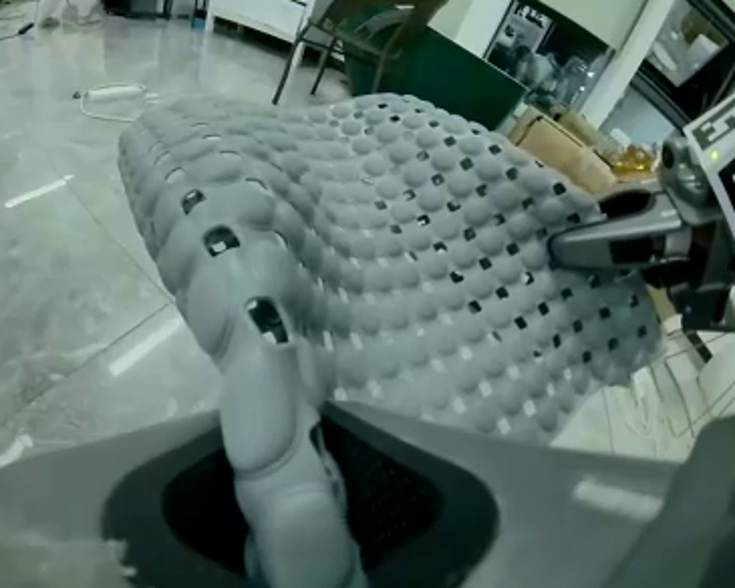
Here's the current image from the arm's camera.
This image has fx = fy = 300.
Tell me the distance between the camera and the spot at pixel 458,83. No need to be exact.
138 centimeters
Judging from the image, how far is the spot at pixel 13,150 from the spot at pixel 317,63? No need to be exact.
219 centimeters
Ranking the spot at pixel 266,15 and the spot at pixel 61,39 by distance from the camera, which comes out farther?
the spot at pixel 266,15
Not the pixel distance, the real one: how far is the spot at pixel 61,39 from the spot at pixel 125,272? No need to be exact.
200 centimeters
